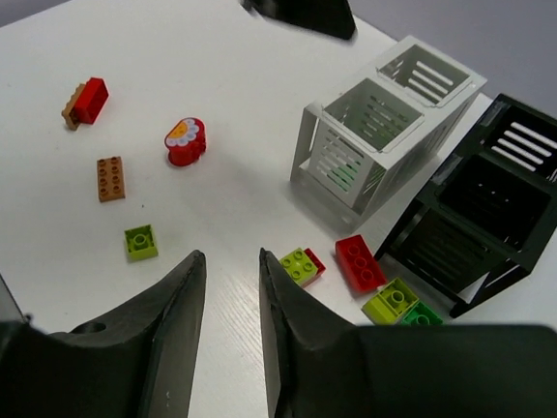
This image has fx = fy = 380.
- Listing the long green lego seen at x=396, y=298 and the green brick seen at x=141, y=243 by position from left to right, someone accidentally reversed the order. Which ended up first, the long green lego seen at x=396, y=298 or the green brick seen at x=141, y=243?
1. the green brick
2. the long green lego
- 2. the long green lego
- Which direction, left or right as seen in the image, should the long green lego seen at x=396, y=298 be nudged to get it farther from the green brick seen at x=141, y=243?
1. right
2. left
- 1. right
